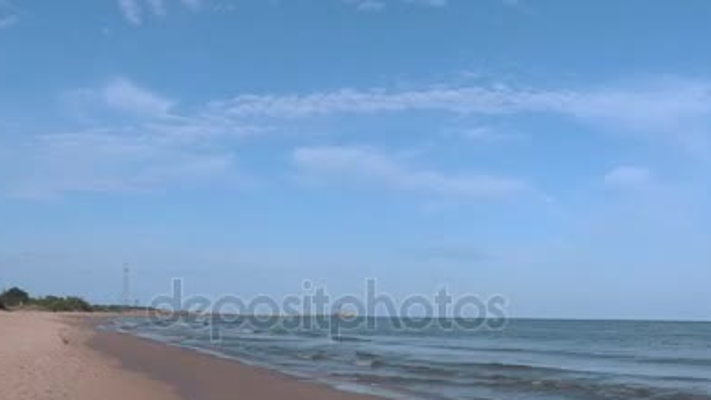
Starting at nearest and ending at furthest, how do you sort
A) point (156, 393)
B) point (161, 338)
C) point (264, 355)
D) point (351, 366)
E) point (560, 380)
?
1. point (156, 393)
2. point (560, 380)
3. point (351, 366)
4. point (264, 355)
5. point (161, 338)

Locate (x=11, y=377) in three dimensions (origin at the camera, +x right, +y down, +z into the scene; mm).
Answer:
(-7248, 3745, 16425)

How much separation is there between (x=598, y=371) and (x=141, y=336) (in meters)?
32.7

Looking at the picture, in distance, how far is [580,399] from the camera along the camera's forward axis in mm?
19836

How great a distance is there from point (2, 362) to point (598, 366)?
2323 cm

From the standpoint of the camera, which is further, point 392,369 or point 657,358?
point 657,358

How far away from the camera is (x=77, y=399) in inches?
570

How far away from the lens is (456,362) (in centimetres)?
3290

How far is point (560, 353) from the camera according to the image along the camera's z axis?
144 ft

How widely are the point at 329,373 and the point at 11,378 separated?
1236 centimetres

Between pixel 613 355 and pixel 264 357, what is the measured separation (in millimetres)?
19308

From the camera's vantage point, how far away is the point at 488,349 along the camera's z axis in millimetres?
45635

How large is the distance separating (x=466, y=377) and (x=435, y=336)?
44.6 meters

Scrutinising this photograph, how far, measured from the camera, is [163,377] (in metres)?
22.0

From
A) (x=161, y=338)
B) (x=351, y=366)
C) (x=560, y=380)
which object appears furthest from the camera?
(x=161, y=338)

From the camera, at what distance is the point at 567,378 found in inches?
1005

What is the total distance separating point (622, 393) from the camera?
2116 centimetres

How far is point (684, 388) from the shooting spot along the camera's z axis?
23.1 metres

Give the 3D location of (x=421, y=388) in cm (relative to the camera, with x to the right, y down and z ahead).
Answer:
(179, 517, 2178)

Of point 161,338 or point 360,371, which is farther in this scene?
point 161,338

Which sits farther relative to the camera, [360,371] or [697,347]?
[697,347]

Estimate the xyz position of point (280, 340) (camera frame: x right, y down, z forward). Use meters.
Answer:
(-5.32, 9.98, 55.80)

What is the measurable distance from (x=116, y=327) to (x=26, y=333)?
3454 cm
